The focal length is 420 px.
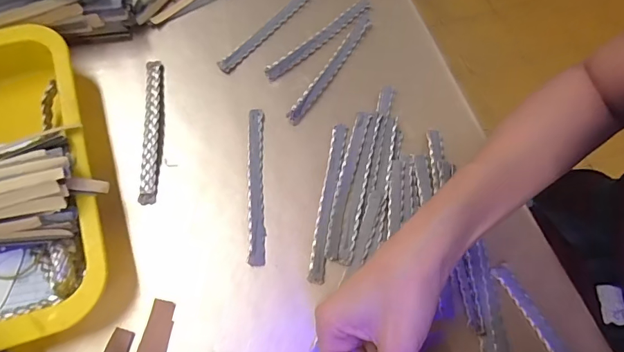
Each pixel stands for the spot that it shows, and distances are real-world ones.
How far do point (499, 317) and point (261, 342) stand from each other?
19.1 cm

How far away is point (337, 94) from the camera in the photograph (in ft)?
1.310

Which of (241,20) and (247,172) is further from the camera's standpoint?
(241,20)

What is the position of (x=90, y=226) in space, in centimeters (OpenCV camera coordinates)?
(-16.0, 3.7, 30.1)

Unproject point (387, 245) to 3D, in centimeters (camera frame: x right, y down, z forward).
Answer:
(4.9, 4.5, 27.1)

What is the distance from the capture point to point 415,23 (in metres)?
0.433

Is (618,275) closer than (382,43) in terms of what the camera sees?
Yes

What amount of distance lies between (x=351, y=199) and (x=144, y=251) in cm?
17.6

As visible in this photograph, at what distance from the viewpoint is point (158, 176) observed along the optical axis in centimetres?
35.7

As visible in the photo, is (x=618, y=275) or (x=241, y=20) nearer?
(x=618, y=275)

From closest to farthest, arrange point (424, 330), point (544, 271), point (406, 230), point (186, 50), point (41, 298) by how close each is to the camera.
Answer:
1. point (424, 330)
2. point (406, 230)
3. point (41, 298)
4. point (544, 271)
5. point (186, 50)

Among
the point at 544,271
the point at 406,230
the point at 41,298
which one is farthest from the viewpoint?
the point at 544,271

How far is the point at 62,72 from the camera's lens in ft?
1.119

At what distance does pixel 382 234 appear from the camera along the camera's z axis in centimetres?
34.9

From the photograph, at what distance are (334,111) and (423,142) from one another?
8.7cm

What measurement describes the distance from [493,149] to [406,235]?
9.6cm

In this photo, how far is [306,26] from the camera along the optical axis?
0.430m

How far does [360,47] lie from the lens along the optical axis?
1.369 ft

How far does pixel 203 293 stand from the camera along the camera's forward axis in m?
0.328

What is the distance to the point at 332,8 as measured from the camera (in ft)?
1.463

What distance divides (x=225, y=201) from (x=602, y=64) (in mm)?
308

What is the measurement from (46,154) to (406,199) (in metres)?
0.280

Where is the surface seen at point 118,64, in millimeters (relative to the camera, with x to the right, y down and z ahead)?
(-184, -106, 396)
